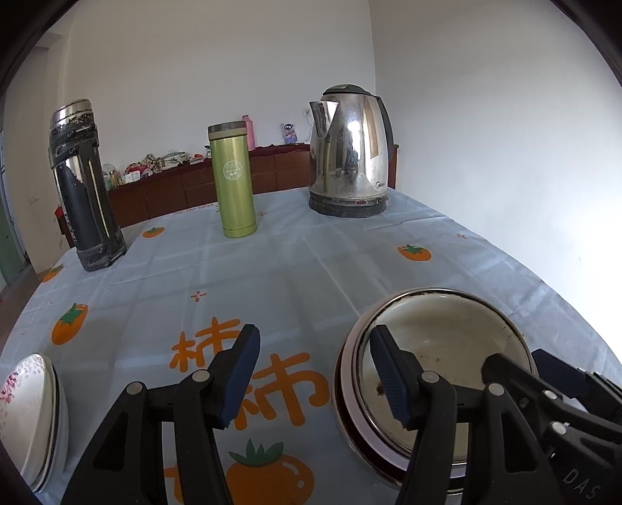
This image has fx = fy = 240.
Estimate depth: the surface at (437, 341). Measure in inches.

5.6 inches

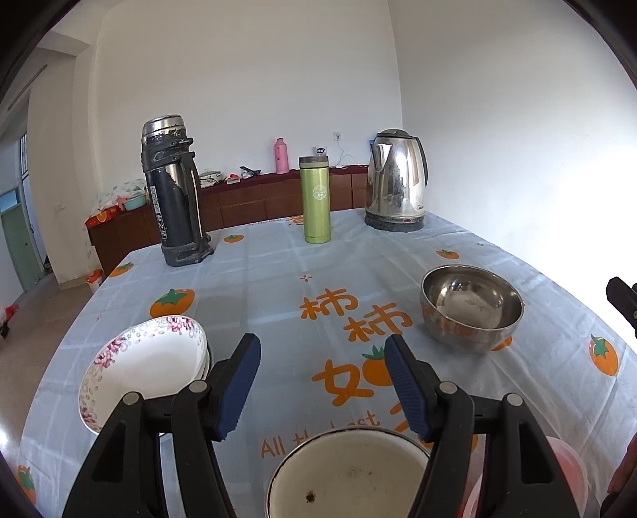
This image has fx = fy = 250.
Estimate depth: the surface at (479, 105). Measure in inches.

48.9 inches

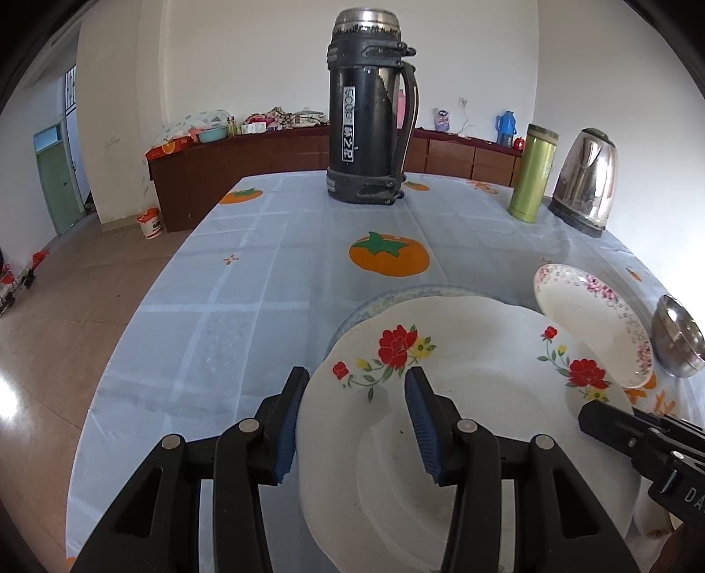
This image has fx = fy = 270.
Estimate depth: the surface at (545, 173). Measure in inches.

13.9 inches

